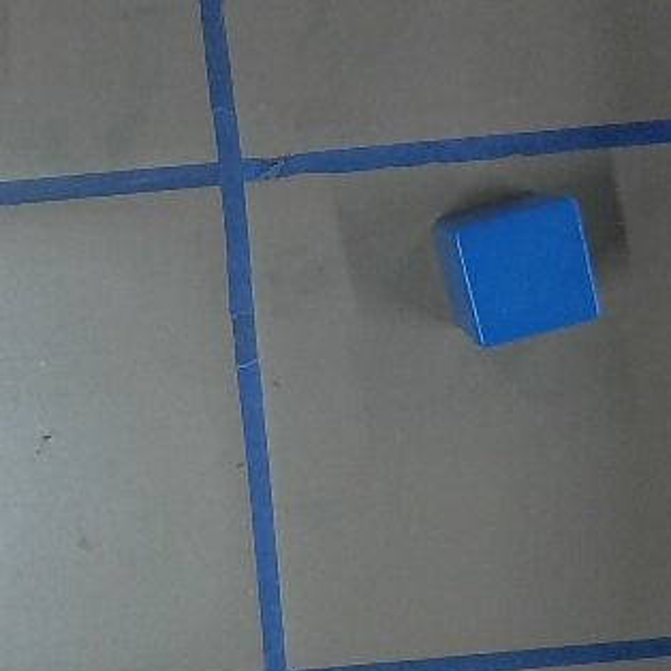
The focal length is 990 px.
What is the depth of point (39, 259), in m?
0.432
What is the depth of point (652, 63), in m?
0.418
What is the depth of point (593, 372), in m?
0.445
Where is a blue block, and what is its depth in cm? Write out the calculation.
Location: (513, 257)
Edge pixels: (502, 203), (536, 333)
Apparent size = sqrt((536 - 502)**2 + (333 - 203)**2) = 134 px
True size ~ 5.3 cm
Distance = focal length * true size / apparent size = 990 * 5.3 / 134 = 39.2 cm
